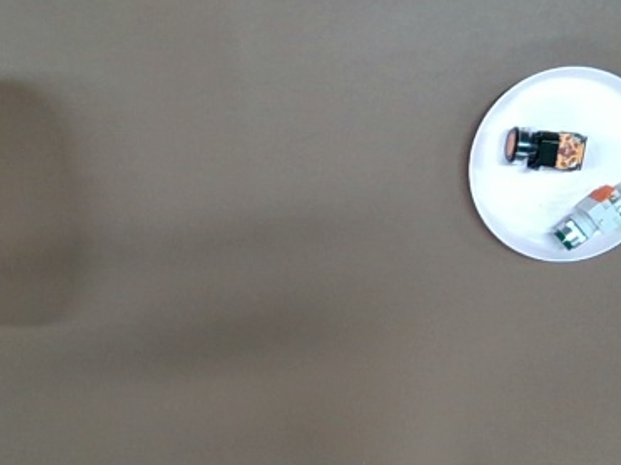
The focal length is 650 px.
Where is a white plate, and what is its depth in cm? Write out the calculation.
Position in the image: (521, 201)
Endpoints: (525, 79), (610, 248)
Apparent size = √((610 − 525)² + (248 − 79)²) = 189 px
Real size ≈ 18.2 cm
Distance = focal length × real size / apparent size = 650 × 18.2 / 189 = 62.6 cm
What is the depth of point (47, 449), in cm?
72.9
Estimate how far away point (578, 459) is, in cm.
69.8
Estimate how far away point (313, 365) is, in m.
0.69
